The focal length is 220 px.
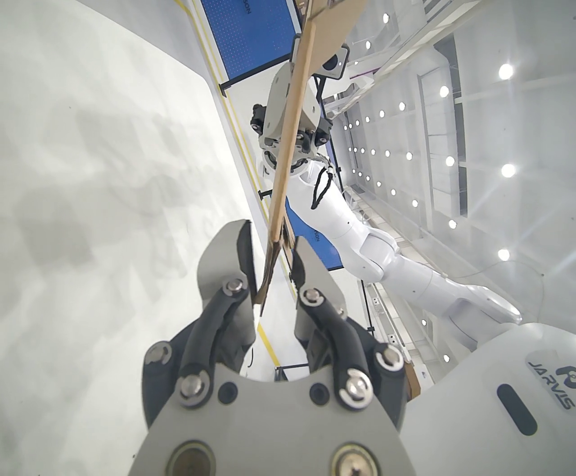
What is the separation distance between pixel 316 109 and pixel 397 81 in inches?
248.90

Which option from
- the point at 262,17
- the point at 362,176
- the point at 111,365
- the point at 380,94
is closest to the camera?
the point at 111,365

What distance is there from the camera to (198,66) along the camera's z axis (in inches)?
85.01

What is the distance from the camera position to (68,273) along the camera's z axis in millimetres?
163

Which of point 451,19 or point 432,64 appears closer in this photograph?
point 451,19

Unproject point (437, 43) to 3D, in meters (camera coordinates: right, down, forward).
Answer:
(2.938, -3.588, 3.519)

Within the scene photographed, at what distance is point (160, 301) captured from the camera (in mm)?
252

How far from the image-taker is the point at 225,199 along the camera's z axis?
0.503 m

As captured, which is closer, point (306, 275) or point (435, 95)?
point (306, 275)

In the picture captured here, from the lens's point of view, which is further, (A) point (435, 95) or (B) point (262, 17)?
(A) point (435, 95)

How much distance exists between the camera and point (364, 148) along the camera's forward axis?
6.363m

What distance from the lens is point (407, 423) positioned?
1.133 feet

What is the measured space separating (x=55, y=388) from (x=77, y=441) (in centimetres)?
4.3

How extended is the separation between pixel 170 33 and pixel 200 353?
2.638 meters

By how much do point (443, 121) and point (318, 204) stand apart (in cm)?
539.0

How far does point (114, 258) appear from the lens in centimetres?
20.6

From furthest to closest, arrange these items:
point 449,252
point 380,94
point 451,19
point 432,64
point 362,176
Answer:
point 362,176 → point 380,94 → point 449,252 → point 432,64 → point 451,19

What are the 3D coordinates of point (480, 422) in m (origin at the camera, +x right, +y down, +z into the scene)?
(0.286, 0.251, 0.263)

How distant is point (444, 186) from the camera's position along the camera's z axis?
14.626ft

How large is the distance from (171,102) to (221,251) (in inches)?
15.33

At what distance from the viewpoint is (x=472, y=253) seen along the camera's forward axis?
4220 millimetres

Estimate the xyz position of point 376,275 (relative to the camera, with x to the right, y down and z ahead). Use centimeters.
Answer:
(21.8, 7.2, 45.8)

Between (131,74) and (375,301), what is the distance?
217.50 inches
